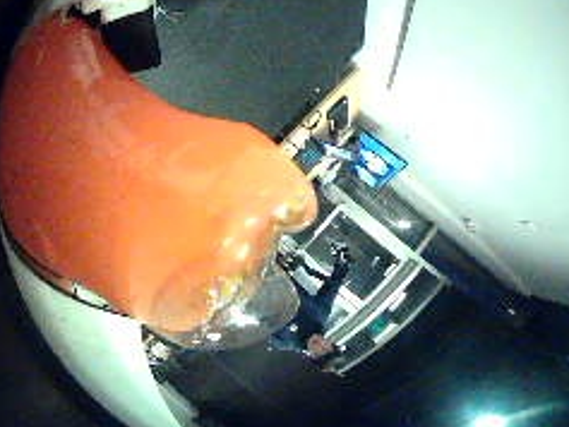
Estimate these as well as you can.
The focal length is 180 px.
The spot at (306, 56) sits 36.6 centimetres from the camera.
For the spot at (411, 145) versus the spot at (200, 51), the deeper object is the spot at (411, 145).
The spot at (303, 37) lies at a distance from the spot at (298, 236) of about 208.8 centimetres.
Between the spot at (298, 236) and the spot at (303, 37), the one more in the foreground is the spot at (303, 37).
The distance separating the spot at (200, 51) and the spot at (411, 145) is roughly 111.7 centimetres.
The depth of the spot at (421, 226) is 173.7 centimetres.
